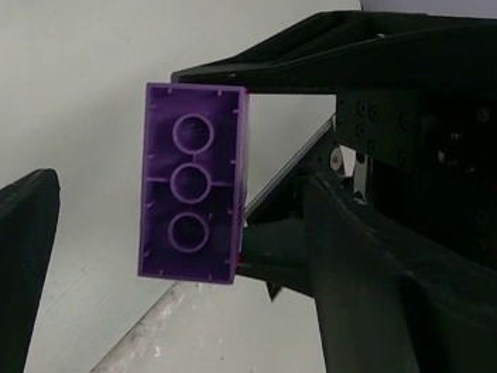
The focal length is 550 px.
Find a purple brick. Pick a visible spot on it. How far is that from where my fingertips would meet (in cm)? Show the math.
Where the fingertips would meet: at (177, 183), depth ≈ 14.9 cm
Purple brick: at (195, 125), depth ≈ 17.8 cm
Forward = object depth − fingertip depth = 17.8 − 14.9 = 2.9 cm
Right of the fingertips ≈ 0.5 cm
Down from the fingertips ≈ -1.5 cm
Straight-line distance = √(forward² + right² + down²) = √(2.9² + 0.5² + (-1.5)²) = 3.3 cm
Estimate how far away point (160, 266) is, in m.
0.18
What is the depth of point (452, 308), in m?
0.06
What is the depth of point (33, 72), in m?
0.39
